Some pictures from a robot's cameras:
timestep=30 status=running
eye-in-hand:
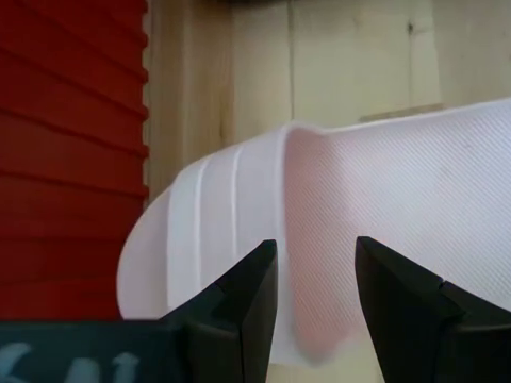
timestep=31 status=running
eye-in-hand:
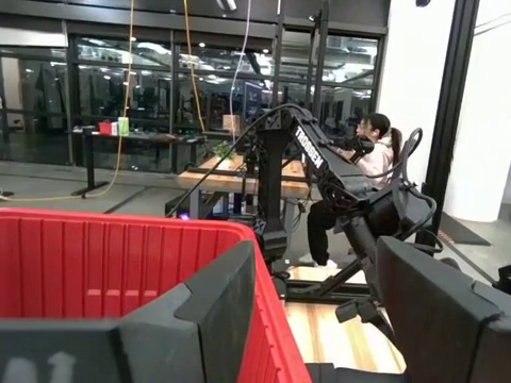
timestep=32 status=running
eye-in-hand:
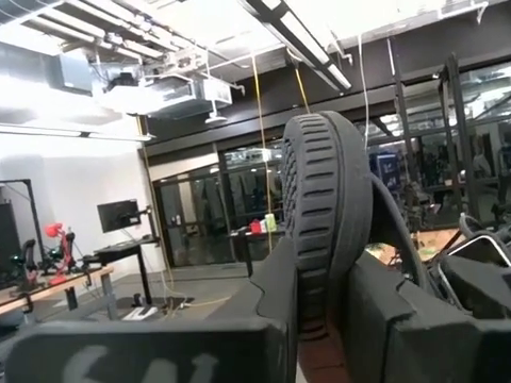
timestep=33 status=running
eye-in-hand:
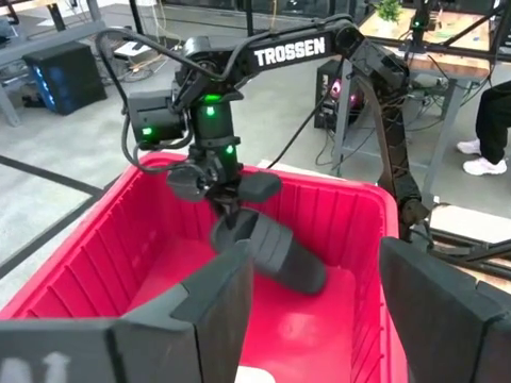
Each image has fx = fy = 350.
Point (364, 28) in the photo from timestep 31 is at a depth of 425 cm.
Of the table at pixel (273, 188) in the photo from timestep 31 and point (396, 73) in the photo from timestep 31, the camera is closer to the table at pixel (273, 188) in the photo from timestep 31.
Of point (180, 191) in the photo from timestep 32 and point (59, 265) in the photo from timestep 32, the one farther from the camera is point (180, 191) in the photo from timestep 32.
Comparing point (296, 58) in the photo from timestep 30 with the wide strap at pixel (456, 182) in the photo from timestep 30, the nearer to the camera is the wide strap at pixel (456, 182) in the photo from timestep 30.
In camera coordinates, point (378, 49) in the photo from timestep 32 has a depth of 410 cm.
